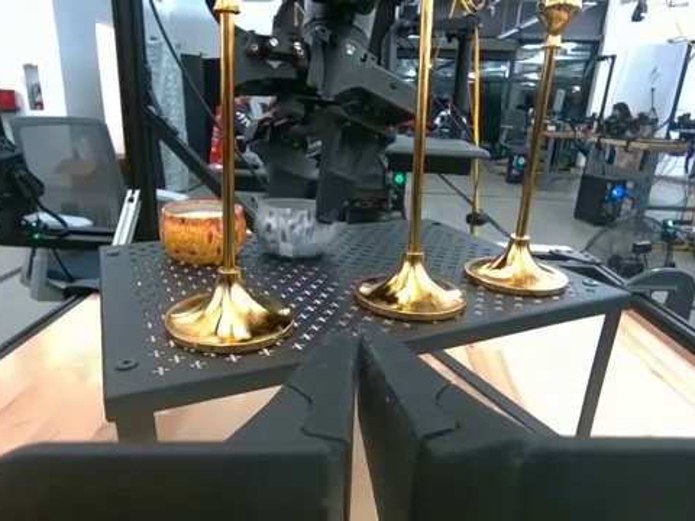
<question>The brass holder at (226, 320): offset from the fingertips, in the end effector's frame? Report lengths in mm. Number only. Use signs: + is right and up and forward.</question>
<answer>-52, -49, 107</answer>
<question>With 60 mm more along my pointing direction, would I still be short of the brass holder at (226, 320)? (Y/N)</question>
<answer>Y.</answer>
